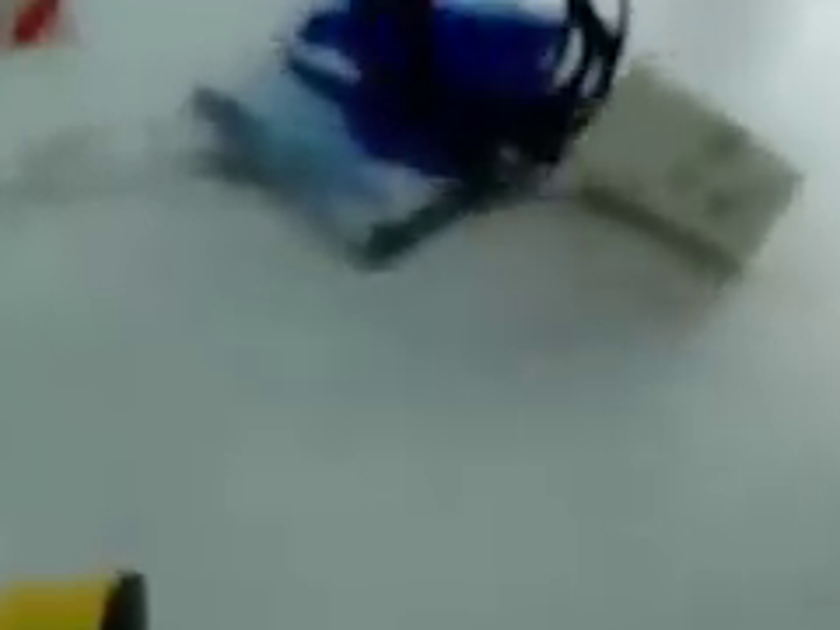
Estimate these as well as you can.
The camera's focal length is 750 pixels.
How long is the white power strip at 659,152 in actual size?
8.4 cm
